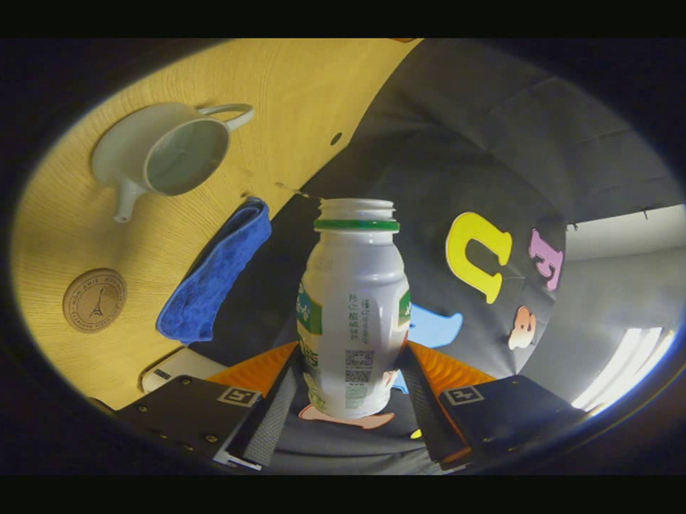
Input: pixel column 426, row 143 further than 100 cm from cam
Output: no
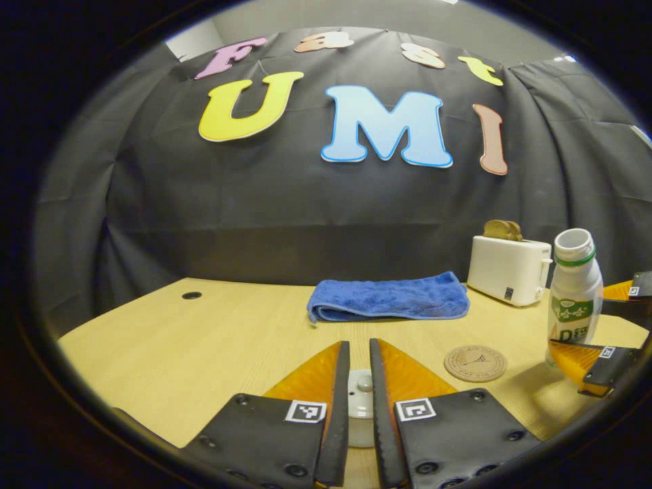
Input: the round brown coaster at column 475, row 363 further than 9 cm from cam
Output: yes
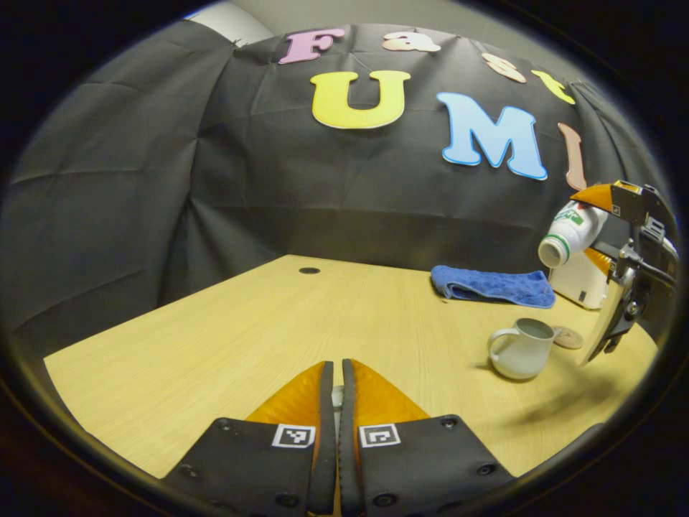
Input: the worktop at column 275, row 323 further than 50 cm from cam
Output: no
